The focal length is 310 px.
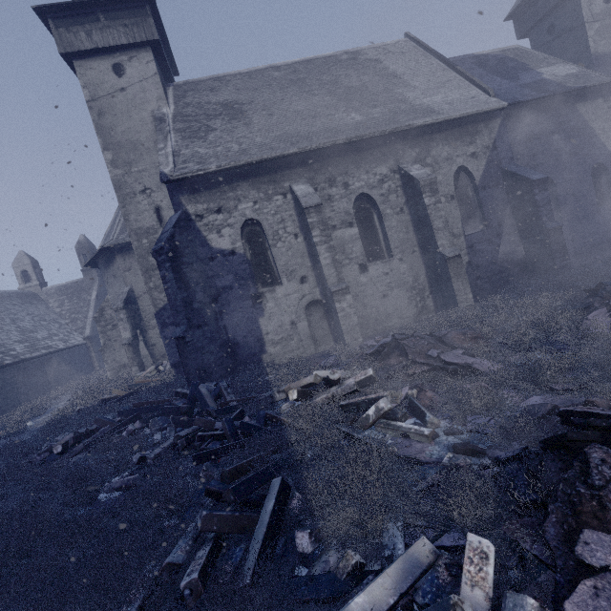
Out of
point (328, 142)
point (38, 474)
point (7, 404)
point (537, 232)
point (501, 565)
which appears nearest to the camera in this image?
point (501, 565)

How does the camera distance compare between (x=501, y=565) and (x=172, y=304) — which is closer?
(x=501, y=565)

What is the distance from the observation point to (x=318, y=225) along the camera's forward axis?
400 inches

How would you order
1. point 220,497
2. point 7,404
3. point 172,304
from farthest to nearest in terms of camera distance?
1. point 7,404
2. point 172,304
3. point 220,497

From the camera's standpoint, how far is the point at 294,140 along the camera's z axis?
11312 mm

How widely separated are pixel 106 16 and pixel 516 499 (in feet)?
62.4

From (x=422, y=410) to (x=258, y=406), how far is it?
385 cm

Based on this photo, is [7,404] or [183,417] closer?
[183,417]

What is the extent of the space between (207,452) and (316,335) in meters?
6.64

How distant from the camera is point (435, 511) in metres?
3.04

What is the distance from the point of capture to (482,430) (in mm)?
4062

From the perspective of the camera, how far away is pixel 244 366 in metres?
11.1

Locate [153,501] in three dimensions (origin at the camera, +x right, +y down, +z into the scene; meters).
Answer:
(-2.08, 2.68, 4.17)

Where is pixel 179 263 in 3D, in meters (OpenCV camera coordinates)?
(-4.07, -1.38, 9.91)

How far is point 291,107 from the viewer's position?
41.6 ft

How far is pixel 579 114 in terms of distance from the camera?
526 inches

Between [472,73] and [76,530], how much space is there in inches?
822

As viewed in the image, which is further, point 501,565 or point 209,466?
point 209,466

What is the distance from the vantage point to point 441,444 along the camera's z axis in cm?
418

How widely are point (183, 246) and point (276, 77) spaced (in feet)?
32.5

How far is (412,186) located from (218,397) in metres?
9.75

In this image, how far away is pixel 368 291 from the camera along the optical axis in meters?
11.7

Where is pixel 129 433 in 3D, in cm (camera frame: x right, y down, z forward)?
(-438, 320, 760)
